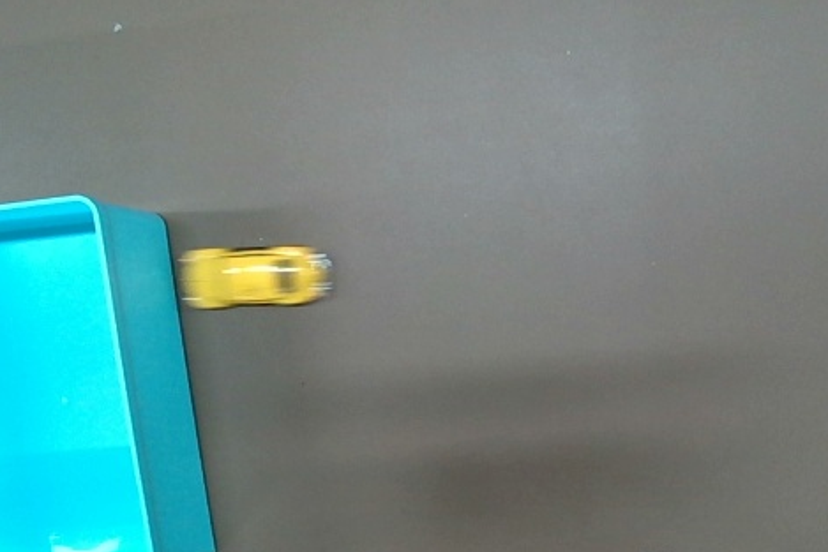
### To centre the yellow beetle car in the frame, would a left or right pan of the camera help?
Left

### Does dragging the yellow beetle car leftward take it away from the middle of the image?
Yes

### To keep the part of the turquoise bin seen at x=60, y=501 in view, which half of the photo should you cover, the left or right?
Right

